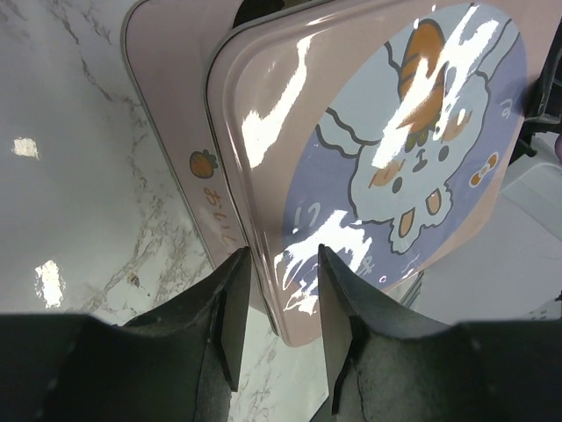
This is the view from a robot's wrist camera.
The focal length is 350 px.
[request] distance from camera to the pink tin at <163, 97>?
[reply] Approx. 13.1cm.
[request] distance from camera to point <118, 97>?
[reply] Approx. 13.8cm.
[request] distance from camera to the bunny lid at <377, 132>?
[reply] Approx. 14.3cm.
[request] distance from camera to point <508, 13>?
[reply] Approx. 15.1cm.
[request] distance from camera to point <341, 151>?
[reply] Approx. 13.8cm.
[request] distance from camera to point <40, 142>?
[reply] Approx. 12.0cm.
